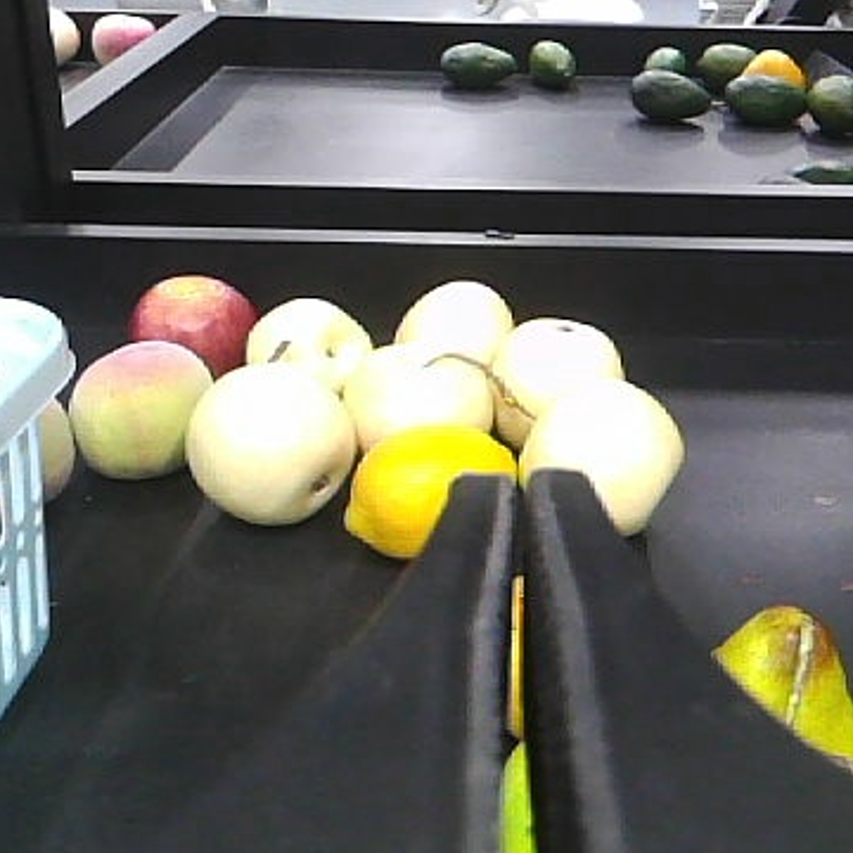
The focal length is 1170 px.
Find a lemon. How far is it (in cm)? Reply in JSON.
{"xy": [401, 486], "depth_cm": 56.3}
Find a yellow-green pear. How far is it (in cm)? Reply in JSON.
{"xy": [780, 657], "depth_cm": 40.9}
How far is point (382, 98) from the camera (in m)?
1.43
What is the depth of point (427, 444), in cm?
58.2
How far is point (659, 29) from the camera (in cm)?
157.0
